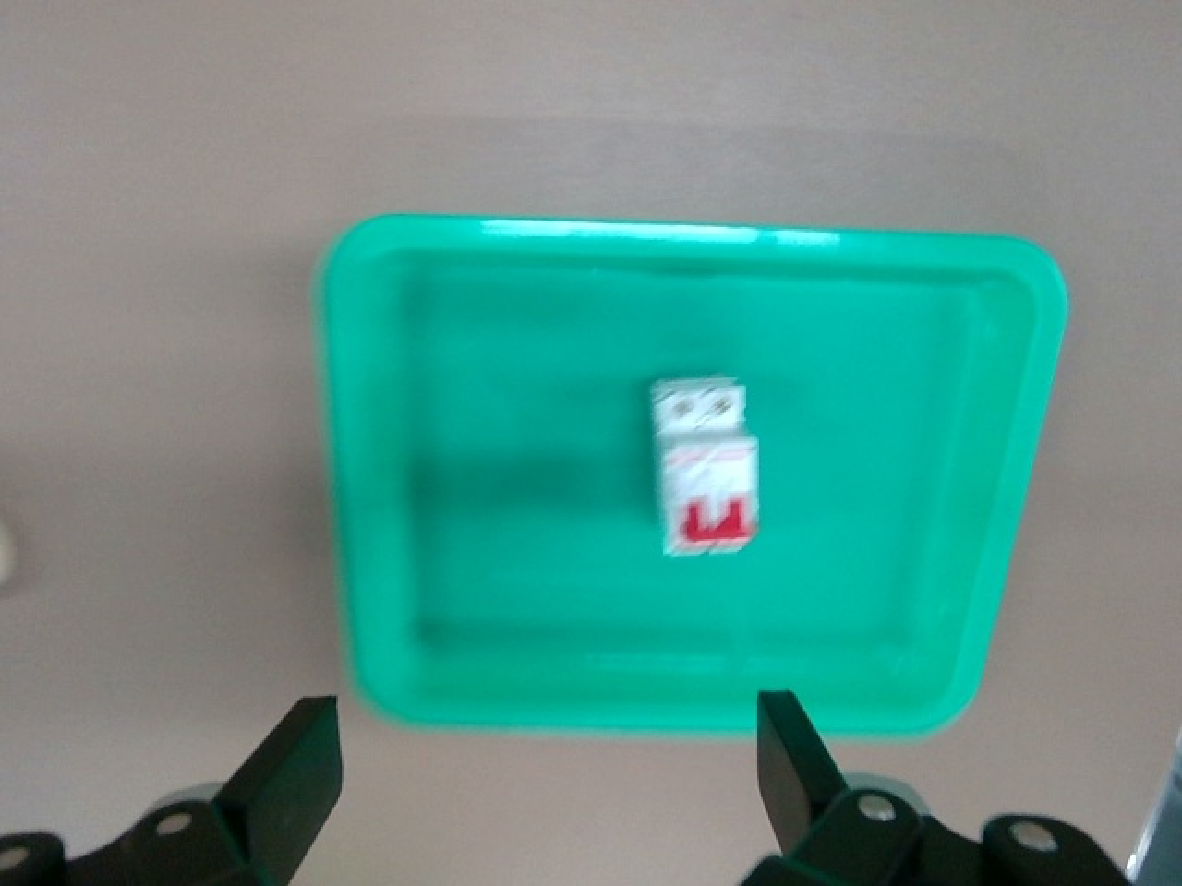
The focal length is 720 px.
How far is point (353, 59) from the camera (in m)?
0.308
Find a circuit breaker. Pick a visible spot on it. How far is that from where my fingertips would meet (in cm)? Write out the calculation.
Where the fingertips would meet: at (548, 706), depth ≈ 16.4 cm
Circuit breaker: at (700, 469), depth ≈ 30.1 cm
Ahead = object depth − fingertip depth = 30.1 − 16.4 = 13.7 cm
Right of the fingertips ≈ 5.5 cm
Down from the fingertips ≈ -5.0 cm
Straight-line distance = √(ahead² + right² + down²) = √(13.7² + 5.5² + (-5.0)²) = 15.6 cm
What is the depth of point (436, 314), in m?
0.341
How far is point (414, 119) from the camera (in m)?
0.316
